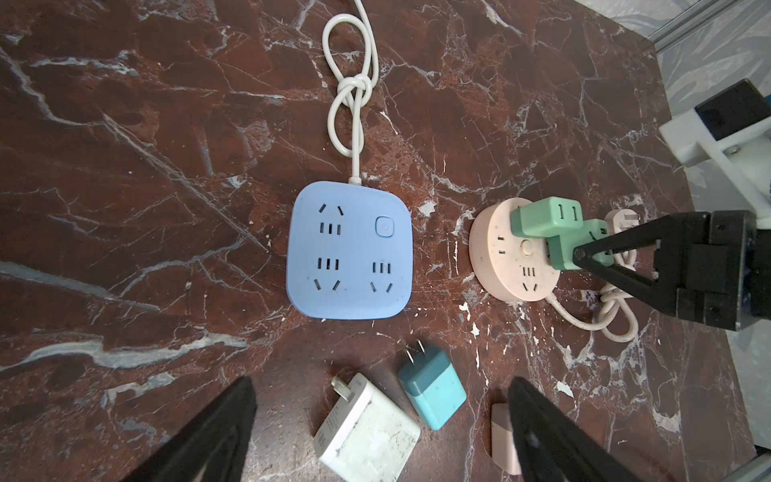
Q1. If image x increased to the left instead, would the x of the round pink socket minus the x of the white charger seen at (366,429) be negative or positive?
A1. negative

Q2. Suppose the white charger seen at (366,429) and the round pink socket trade spots. Would the white charger seen at (366,429) then be the one farther right in the image?
A2. yes

Q3. Starting a slow downward pan at the top of the picture, which would a viewer see before the other: the round pink socket or the teal charger seen at (434,392)?
A3. the round pink socket

Q4. Is the statement 'the teal charger seen at (434,392) is to the left of the gripper, as the camera sees it' true or false?
A4. false

